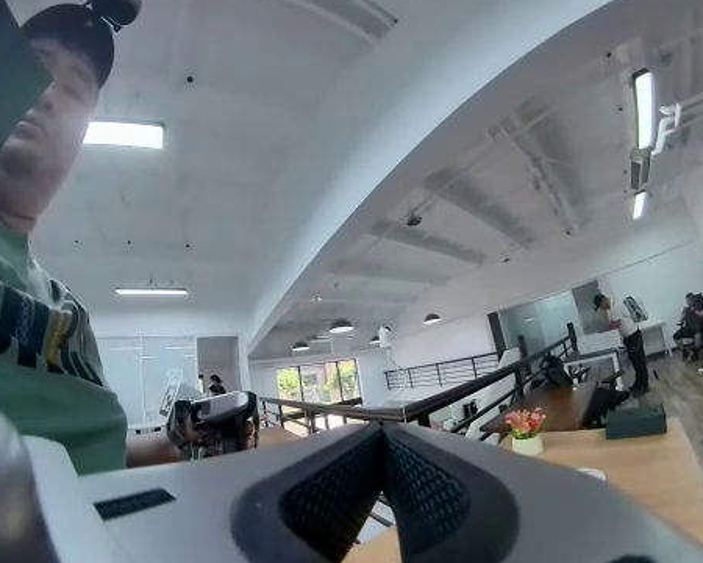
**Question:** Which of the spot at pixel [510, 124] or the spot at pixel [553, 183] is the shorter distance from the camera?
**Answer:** Of the spot at pixel [510, 124] and the spot at pixel [553, 183], the shallower in depth is the spot at pixel [510, 124].

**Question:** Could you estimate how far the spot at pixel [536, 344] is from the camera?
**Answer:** The z-distance from the camera to the spot at pixel [536, 344] is 19.4 feet.

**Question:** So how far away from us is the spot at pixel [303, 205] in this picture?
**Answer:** The spot at pixel [303, 205] is at a depth of 7.9 feet.

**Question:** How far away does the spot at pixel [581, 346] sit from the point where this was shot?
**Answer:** The estimated depth of the spot at pixel [581, 346] from the camera is 7.8 feet.

